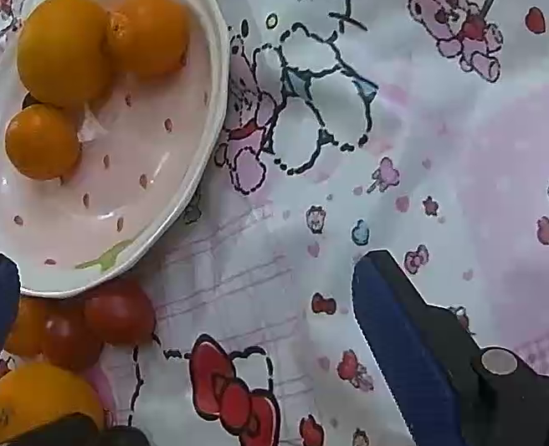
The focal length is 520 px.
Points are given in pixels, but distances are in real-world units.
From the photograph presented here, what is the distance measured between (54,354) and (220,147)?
132 mm

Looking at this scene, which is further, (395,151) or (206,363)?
(206,363)

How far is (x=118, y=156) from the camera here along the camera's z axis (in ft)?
0.88

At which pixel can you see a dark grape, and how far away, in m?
(126, 444), 0.218 m

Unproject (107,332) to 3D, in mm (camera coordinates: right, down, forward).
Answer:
(-73, 51, 222)

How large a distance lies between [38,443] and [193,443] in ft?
0.21

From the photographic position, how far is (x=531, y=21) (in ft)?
0.56

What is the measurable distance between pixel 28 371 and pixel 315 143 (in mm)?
174

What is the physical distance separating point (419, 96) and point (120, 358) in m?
0.18

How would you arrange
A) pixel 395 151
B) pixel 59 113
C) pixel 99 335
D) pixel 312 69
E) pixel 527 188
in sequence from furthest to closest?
pixel 59 113, pixel 99 335, pixel 312 69, pixel 395 151, pixel 527 188

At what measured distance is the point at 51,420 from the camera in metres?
0.21

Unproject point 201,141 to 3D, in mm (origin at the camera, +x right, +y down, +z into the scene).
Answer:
(-34, -37, 235)

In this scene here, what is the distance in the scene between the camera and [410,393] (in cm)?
9.0

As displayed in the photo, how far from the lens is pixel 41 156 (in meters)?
0.26

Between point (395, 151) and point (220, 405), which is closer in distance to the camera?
point (395, 151)

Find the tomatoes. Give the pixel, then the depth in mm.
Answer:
[117, 310], 221 mm

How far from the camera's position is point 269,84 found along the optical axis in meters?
0.22

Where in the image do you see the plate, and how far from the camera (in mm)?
[197, 152], 216 mm

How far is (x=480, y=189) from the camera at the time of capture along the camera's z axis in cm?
17.2

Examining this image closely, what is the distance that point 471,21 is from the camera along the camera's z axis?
184mm
